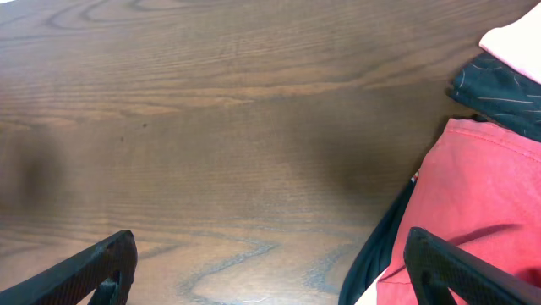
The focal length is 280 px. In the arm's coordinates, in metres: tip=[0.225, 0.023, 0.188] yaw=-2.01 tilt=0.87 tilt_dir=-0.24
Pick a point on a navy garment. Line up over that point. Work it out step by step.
Navy garment: at (493, 89)
Spot straight below the gripper: (315, 266)
Offset right in the image: about 0.195 m
Offset up in the image: about 0.168 m
Image right, in the arm's axes = (cos(yaw), sin(yaw)) = (cos(-2.01), sin(-2.01)) = (-0.425, -0.905)
Image up, in the arm's axes = (-sin(yaw), cos(yaw)) = (0.905, -0.425)
Move = offset right * image right + offset up * image up = 0.195 * (-0.425, -0.905) + 0.168 * (0.905, -0.425) = (0.069, -0.248) m
Target = tip + move = (0.225, 0.023) + (0.069, -0.248) = (0.294, -0.225) m
Distance to move = sqrt(0.069^2 + (-0.248)^2) = 0.257 m
Lined up to begin with (within 0.02 m)? 0.257 >= 0.02, so no
